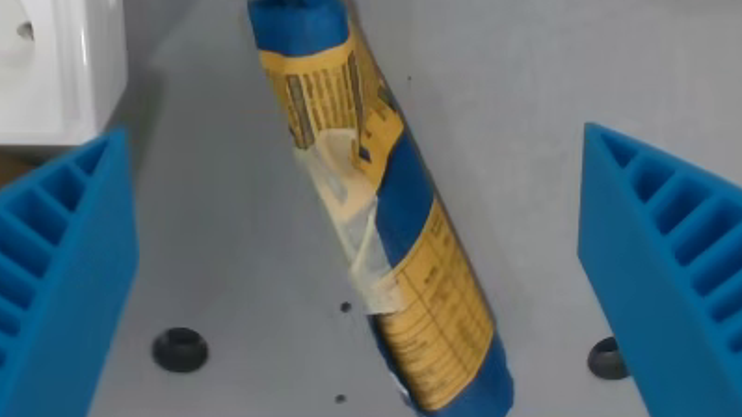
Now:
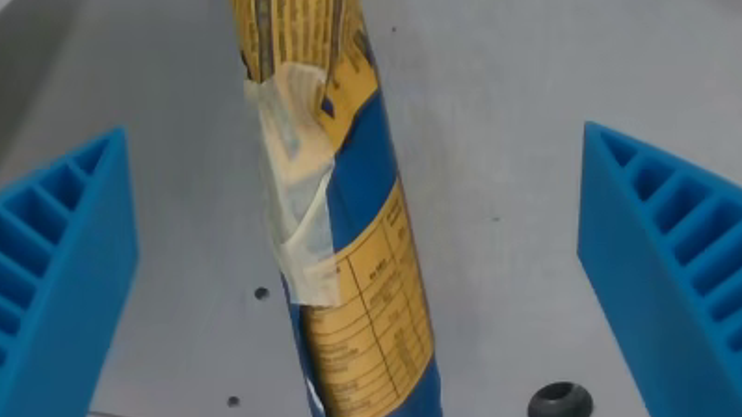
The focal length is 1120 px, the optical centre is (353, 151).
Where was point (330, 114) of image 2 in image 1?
[367, 159]
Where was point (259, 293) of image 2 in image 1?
[344, 307]
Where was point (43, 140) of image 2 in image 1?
[149, 216]
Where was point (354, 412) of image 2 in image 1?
[434, 392]
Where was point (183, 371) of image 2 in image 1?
[294, 380]
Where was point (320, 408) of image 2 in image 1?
[406, 393]
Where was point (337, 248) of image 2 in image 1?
[393, 265]
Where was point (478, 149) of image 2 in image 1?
[499, 160]
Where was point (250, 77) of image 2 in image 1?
[297, 145]
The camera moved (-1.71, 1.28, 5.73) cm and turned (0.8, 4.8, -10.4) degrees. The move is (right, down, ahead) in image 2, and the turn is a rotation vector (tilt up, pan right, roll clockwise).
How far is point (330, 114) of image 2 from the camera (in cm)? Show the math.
Same point in image 1: (367, 159)
Lens distortion: small
With the camera's turn undone = (367, 159) rotated by (-0.8, -4.8, 10.4) degrees = (270, 168)
Parallax in x = 270 - 330 = -60 px
Pixels from centre = 270 - 353 = -83 px
Depth = (focal length * move right - pixels from centre * move ahead) / parallax = (1120 * (-1.71) - (-83) * 5.73) / (-60) = (-1915.2 - (-475.59)) / (-60) = -1439.61 / (-60) = 24.0 cm
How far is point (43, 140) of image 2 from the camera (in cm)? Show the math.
Same point in image 1: (149, 216)
Lens distortion: small
With the camera's turn undone = (149, 216) rotated by (-0.8, -4.8, 10.4) degrees = (41, 186)
Parallax in y = 186 - 140 = 46 px
Pixels from centre = 186 - 151 = 35 px
Depth = (focal length * move down - pixels from centre * move ahead) / parallax = (1120 * 1.28 - 35 * 5.73) / 46 = (1433.6 - 200.55) / 46 = 1233.05 / 46 = 26.8 cm
